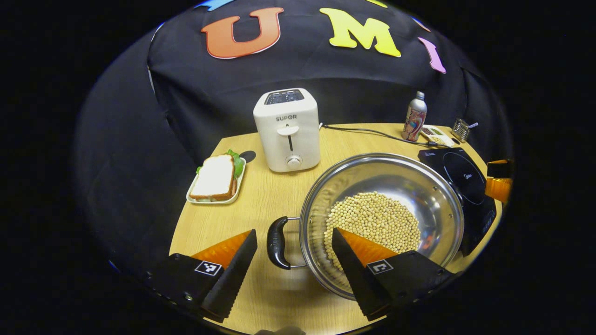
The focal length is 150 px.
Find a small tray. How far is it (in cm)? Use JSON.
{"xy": [230, 200], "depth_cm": 26.0}
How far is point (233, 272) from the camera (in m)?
0.07
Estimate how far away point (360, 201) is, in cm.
22.8
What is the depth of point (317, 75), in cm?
41.6
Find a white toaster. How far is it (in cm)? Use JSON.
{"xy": [286, 112], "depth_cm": 22.1}
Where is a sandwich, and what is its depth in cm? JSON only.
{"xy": [220, 171], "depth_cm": 29.1}
